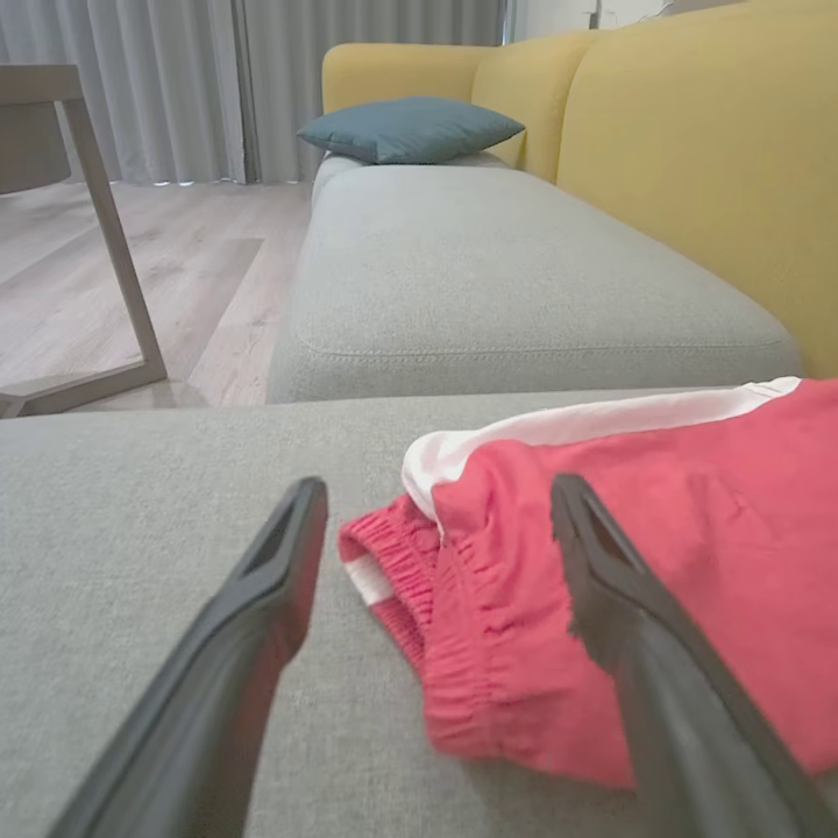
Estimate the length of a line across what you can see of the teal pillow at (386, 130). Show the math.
Real span ~ 63.3 cm
Edges: (300, 130), (520, 130)
Span in the image = 520 - 300 = 220 px
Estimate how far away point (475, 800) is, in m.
0.158
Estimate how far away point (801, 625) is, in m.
0.185
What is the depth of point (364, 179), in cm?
119.3
